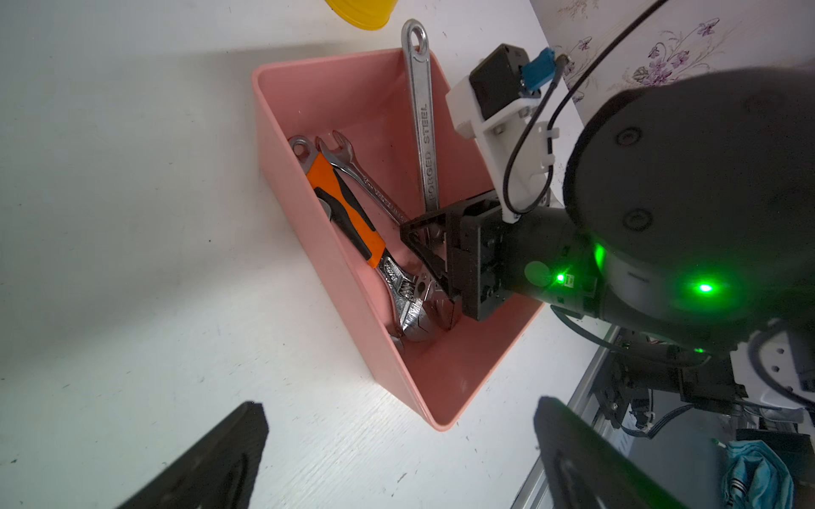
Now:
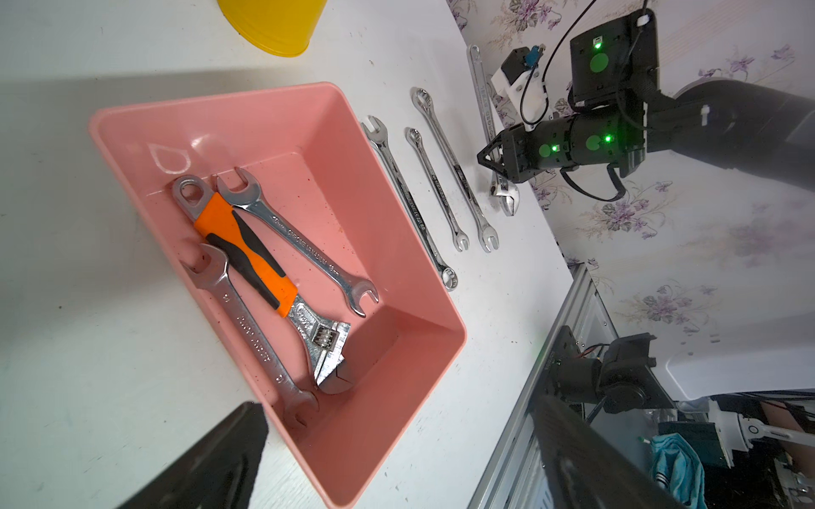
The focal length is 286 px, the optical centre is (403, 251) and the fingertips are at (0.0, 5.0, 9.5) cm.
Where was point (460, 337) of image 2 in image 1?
[532, 309]
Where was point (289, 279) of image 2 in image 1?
[378, 234]
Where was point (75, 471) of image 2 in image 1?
[224, 371]
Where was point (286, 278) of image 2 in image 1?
[376, 232]
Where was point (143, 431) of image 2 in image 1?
[268, 349]
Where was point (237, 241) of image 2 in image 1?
[338, 195]
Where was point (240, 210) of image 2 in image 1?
[338, 169]
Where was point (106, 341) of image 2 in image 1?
[242, 273]
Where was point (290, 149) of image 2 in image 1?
[376, 116]
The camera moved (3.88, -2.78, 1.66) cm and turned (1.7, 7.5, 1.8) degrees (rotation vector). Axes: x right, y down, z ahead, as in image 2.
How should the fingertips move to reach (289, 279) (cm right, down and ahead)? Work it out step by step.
Match in image 1: (378, 234)
Lens distortion: small
Without the rotation = (378, 234) rotated by (-1.7, -7.5, -1.8) degrees = (339, 244)
Shift in x = 339 - 289 = 50 px
Pixels from centre = 339 - 403 = -64 px
Depth = (focal length · move right - pixels from centre · move ahead) / shift = (286 · 3.88 - (-64) · 1.66) / 50 = (1109.68 - (-106.24)) / 50 = 1215.92 / 50 = 24.3 cm
Right of the camera = (x - centre x) · depth / focal length = (289 - 403) · 24.3 / 286 = -9.7 cm
Down from the camera = (y - centre y) · depth / focal length = (279 - 251) · 24.3 / 286 = 2.4 cm
From the fingertips = (right, down, depth) - fingertips = (-9.7, 2.4, 24.3) - (0.0, 5.0, 9.5) = (-9.7, -2.6, 14.8) cm
Between the fingers? no
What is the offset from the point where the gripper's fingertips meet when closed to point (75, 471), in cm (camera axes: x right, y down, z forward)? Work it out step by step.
Match in image 1: (224, 371)
Lens distortion: small
Without the rotation = (224, 371) rotated by (-1.7, -7.5, -1.8) degrees = (168, 401)
Shift in x = 168 - 75 = 93 px
Pixels from centre = 168 - 403 = -235 px
Depth = (focal length · move right - pixels from centre · move ahead) / shift = (286 · 3.88 - (-235) · 1.66) / 93 = (1109.68 - (-390.1)) / 93 = 1499.78 / 93 = 16.1 cm
Right of the camera ≈ -18.6 cm
Down from the camera ≈ 11.7 cm
From the fingertips = (right, down, depth) - fingertips = (-18.6, 11.7, 16.1) - (0.0, 5.0, 9.5) = (-18.6, 6.7, 6.6) cm
Between the fingers? no
